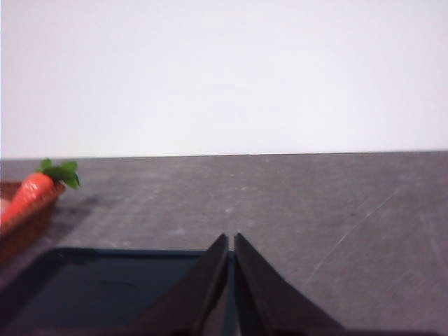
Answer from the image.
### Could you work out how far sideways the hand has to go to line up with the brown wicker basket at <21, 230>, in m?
Roughly 0.275 m to the left for the brown wicker basket at <21, 230>.

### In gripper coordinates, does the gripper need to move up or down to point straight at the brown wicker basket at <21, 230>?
In the end effector's frame, the vertical direction toward the brown wicker basket at <21, 230> is down.

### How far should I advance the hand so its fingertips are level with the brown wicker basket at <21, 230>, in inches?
10.0 in in the pointing direction.

